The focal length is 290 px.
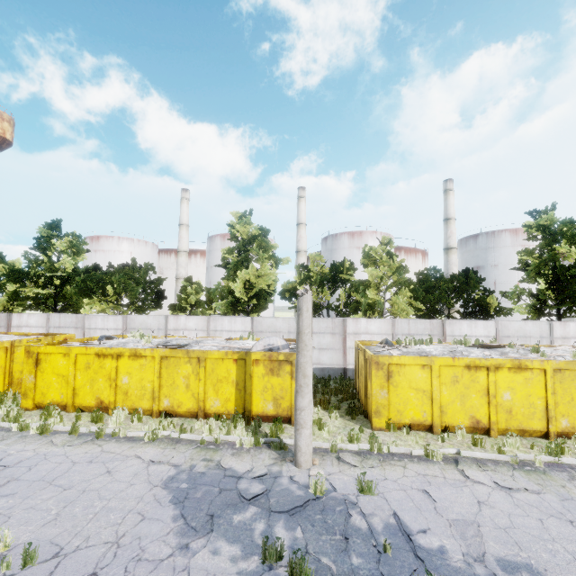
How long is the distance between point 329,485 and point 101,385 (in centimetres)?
965

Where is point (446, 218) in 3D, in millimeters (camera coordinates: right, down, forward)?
(25458, -11178, 46156)

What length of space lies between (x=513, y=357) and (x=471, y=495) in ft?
20.3

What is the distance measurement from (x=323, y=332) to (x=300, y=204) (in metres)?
36.4

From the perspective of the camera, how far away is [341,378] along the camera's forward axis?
1631 cm

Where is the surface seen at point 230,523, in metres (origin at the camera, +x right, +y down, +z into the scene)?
(-1.12, 4.60, 5.62)

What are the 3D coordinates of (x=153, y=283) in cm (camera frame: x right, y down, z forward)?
(-1110, -41, 2375)

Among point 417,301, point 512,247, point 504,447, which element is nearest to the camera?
point 504,447

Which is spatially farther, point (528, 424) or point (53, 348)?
point (53, 348)

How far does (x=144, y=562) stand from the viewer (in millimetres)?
4824

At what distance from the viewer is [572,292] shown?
1766 cm

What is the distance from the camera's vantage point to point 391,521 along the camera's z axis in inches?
228

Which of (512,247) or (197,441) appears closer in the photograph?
(197,441)

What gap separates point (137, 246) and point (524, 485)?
60.6 metres

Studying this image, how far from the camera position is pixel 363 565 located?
15.7 feet

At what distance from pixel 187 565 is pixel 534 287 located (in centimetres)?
5566

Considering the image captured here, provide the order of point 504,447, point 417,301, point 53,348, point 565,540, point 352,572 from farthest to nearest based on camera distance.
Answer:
point 417,301 > point 53,348 > point 504,447 > point 565,540 > point 352,572

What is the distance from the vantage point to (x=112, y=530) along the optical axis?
552 cm

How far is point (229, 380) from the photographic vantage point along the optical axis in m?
10.9

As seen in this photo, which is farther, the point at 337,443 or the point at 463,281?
the point at 463,281

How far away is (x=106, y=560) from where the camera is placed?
4.87 metres

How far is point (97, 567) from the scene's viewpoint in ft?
15.5

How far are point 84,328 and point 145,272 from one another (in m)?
5.60
